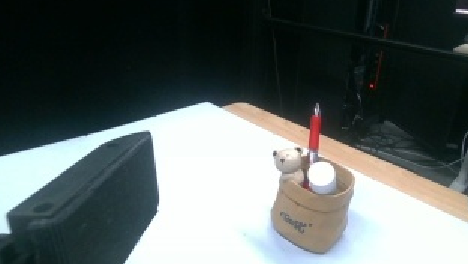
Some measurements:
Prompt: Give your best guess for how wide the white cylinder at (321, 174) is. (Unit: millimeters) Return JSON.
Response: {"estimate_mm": 25}

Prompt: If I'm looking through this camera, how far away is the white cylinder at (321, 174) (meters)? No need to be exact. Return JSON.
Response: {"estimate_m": 0.30}

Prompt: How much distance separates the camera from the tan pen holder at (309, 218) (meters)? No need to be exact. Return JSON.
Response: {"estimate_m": 0.32}

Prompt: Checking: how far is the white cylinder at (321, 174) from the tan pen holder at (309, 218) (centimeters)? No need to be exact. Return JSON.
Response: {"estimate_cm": 5}

